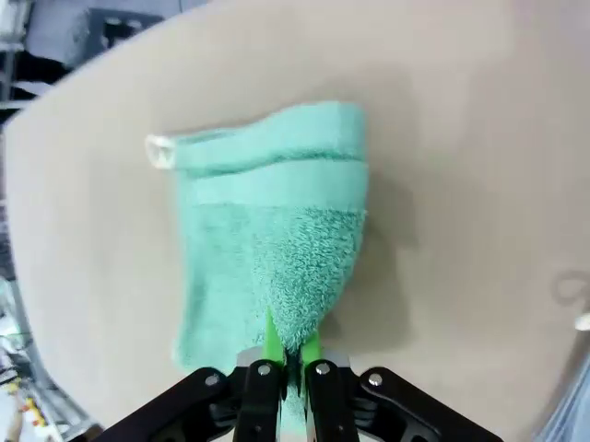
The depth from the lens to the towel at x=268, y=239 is 16.1 cm.
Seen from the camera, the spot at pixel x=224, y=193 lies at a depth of 21.2 cm.
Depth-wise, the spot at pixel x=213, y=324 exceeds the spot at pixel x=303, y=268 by 9.4 cm.
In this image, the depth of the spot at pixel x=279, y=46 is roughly 19.9 cm.
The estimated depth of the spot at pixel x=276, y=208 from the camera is 16.3 cm.
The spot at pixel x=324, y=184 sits 15.0 cm from the camera.
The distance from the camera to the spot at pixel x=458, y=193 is 17.0 cm.
